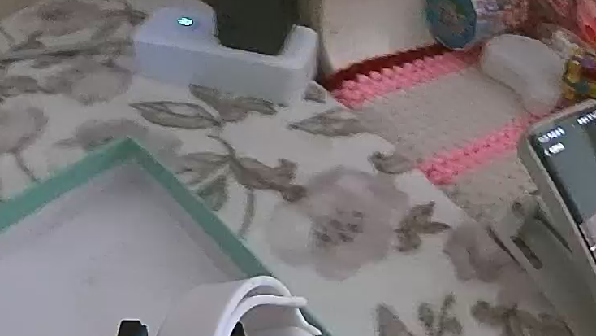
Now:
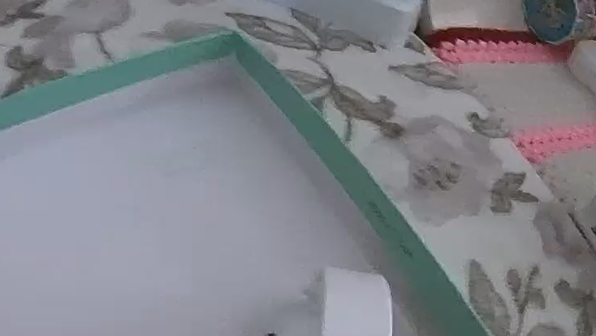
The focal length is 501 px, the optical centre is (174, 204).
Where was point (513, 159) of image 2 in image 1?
[421, 190]
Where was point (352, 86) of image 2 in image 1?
[253, 156]
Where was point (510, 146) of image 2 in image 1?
[417, 177]
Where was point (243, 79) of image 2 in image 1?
[145, 177]
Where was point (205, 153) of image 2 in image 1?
[121, 255]
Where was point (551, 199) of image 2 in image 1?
[464, 221]
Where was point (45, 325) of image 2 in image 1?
out of view
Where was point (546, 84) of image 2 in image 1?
[458, 94]
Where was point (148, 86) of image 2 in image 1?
[62, 202]
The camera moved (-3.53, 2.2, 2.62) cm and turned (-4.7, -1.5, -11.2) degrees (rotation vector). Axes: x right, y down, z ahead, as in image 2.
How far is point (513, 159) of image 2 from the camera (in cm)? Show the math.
Same point in image 1: (421, 190)
Lens distortion: too large to triangulate
Depth by eye ≈ 21.2 cm
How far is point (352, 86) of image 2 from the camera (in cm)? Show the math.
Same point in image 1: (253, 156)
Lens distortion: too large to triangulate
Depth by eye ≈ 24.3 cm
